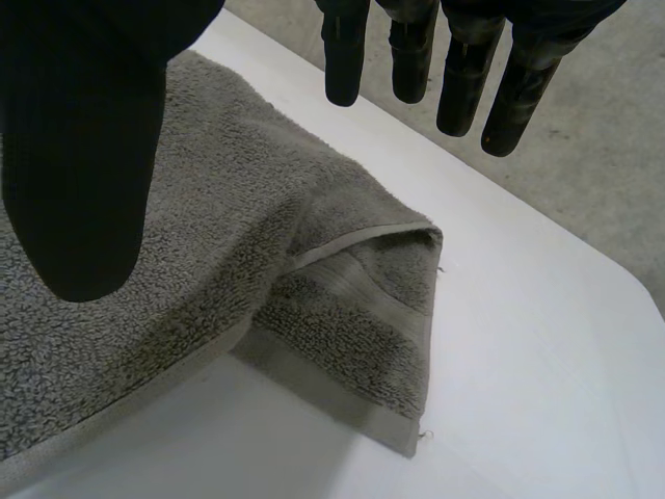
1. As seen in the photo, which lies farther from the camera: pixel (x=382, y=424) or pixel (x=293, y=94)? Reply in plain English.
It would be pixel (x=293, y=94).
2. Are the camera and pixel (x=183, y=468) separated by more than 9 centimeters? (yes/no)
yes
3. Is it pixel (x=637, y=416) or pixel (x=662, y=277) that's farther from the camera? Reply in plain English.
Pixel (x=662, y=277) is deeper.
